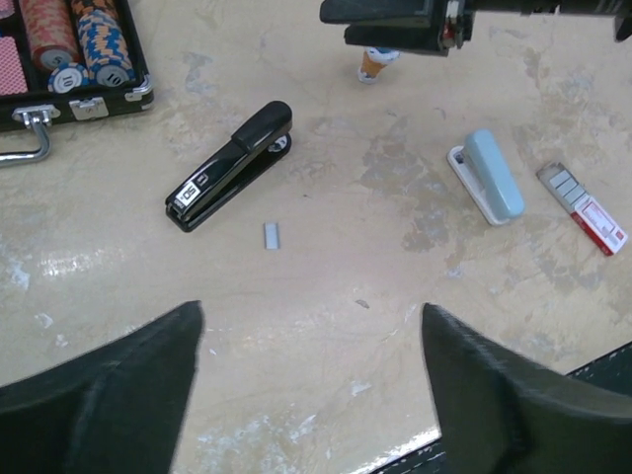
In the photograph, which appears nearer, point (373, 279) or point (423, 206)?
point (373, 279)

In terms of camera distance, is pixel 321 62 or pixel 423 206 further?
pixel 321 62

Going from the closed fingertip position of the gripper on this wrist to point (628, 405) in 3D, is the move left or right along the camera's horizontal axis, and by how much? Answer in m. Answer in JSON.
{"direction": "right", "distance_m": 0.051}

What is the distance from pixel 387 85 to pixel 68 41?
1.120ft

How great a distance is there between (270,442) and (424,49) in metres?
0.348

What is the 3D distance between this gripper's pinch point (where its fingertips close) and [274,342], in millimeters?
251

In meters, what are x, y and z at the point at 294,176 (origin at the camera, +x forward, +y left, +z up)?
(0.451, 0.022, 0.064)

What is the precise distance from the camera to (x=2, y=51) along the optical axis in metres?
0.399

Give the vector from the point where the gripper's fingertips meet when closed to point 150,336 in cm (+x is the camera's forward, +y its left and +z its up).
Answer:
(-4.1, 4.0, 0.1)

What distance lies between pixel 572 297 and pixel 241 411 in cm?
38.3

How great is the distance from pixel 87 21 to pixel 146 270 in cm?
24.6

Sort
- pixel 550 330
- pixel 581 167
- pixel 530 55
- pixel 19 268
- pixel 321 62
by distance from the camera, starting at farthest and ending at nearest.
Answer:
1. pixel 530 55
2. pixel 581 167
3. pixel 321 62
4. pixel 550 330
5. pixel 19 268

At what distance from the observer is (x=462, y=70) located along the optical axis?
1.843 ft

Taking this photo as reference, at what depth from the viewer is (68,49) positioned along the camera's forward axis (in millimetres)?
402

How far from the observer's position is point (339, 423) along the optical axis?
1.227ft

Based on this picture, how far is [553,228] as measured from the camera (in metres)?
0.500

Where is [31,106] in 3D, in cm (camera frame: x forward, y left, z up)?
(37.9, 24.8, 11.4)

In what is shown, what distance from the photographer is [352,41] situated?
0.354m

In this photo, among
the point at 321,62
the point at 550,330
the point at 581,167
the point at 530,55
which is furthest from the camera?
the point at 530,55

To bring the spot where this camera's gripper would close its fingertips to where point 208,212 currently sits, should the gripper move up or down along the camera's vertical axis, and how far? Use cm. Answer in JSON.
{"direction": "up", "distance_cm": 4.9}

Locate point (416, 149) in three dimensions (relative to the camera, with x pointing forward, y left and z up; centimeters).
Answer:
(49.8, -11.9, 10.3)

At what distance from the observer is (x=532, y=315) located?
1.484 ft

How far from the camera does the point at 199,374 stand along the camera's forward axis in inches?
14.37

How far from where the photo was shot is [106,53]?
402 mm

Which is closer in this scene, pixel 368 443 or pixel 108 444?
pixel 108 444

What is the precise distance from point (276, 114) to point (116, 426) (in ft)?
1.149

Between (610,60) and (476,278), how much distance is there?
47.1cm
